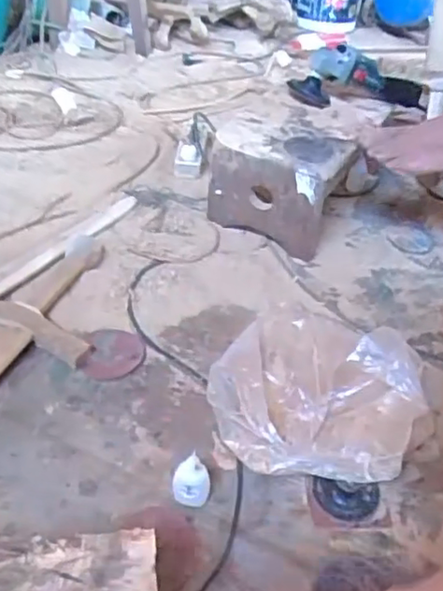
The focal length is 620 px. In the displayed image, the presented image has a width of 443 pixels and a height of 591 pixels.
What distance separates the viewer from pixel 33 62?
168.2cm

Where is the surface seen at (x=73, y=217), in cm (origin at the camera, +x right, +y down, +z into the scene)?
(-27.5, -14.6, 116.9)

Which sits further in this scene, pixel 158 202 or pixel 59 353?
pixel 158 202

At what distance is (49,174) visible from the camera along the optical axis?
128.3 centimetres

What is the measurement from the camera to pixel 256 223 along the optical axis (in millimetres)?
1147

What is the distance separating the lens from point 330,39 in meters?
2.090

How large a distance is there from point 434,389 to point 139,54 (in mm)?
1247

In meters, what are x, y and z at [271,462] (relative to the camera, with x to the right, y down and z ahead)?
(0.063, 0.207, 0.788)

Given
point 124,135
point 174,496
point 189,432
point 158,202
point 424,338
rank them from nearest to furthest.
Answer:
point 174,496, point 189,432, point 424,338, point 158,202, point 124,135

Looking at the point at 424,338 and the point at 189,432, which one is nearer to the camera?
the point at 189,432

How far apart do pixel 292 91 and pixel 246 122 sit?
5.65 inches

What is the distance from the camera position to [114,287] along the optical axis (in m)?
1.041

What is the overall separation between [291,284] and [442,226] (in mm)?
374

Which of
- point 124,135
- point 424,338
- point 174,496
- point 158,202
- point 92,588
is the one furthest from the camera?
point 124,135

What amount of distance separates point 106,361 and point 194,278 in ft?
0.719

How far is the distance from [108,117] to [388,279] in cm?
77.1

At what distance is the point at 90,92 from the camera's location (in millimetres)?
1554

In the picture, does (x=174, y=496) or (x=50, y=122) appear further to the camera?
(x=50, y=122)

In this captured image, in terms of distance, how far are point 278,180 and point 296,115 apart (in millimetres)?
161

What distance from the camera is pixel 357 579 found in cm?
67.1

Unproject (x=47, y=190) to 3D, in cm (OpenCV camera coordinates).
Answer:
(-34.3, -20.8, 124.0)

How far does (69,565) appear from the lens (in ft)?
1.768

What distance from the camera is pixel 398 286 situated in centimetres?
111.8
